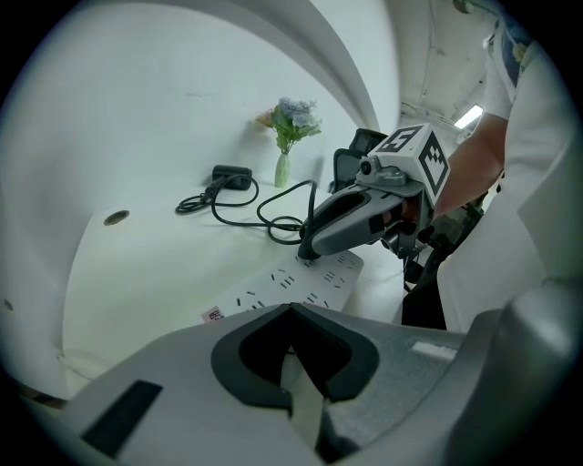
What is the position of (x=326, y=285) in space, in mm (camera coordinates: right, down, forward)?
(39, 58, 144)

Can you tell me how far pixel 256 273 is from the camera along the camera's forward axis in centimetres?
17.7

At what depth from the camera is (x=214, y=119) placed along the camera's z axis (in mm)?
334

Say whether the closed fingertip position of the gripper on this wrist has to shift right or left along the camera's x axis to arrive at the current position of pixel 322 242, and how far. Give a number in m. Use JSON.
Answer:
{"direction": "right", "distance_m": 0.023}

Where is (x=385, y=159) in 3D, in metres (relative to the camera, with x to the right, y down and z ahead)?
(0.113, -0.088, 0.135)

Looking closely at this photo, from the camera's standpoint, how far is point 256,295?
12.0cm

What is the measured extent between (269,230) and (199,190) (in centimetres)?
30.2

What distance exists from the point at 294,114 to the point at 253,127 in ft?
0.655

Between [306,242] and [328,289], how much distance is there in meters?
0.057

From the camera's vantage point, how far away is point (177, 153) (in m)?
0.304

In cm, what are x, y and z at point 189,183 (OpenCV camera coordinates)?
(-33.7, -16.2, 37.8)

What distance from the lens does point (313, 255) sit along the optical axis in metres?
0.157

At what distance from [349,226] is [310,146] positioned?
33.76 inches

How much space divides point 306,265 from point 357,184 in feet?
0.441

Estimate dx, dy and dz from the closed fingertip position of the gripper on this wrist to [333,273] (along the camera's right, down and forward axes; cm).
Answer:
(4.3, -0.3, 5.0)

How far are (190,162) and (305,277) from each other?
476 millimetres

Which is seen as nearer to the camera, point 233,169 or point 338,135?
point 233,169

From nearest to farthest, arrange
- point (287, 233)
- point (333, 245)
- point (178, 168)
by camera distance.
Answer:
point (333, 245), point (287, 233), point (178, 168)

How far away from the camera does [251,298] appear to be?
0.383 ft

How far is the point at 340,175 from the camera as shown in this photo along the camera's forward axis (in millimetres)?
994

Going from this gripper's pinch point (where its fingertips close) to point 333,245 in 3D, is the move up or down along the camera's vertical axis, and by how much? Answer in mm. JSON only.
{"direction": "up", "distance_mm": 41}

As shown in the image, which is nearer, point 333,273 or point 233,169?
point 333,273

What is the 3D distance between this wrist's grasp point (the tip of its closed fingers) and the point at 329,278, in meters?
0.055

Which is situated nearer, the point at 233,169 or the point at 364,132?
the point at 233,169

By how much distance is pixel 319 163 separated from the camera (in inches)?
37.83

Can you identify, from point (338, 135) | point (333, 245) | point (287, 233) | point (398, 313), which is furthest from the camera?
point (338, 135)

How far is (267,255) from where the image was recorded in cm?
21.0
